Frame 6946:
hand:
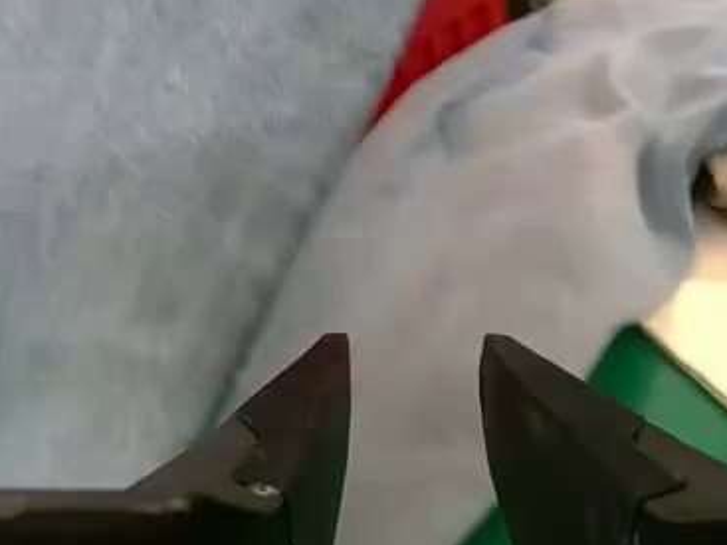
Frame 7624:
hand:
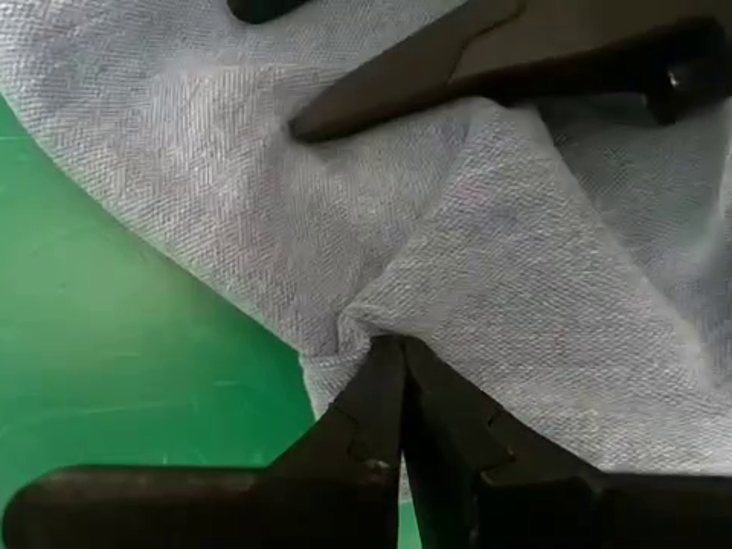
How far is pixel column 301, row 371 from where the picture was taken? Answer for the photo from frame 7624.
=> 0.107m
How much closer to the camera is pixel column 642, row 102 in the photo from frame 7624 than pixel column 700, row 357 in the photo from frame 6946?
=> 0.121m
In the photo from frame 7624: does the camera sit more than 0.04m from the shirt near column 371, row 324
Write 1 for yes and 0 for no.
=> 1
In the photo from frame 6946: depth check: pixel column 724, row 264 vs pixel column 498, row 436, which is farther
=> Pixel column 724, row 264
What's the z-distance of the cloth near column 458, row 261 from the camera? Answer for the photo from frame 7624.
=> 0.104m
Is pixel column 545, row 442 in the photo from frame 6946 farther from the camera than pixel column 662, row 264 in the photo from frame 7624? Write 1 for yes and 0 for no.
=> 0
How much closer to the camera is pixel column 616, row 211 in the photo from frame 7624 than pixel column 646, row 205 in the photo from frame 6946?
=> 0.155m
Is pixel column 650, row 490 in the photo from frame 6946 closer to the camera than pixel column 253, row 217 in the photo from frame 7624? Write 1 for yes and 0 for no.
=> 1
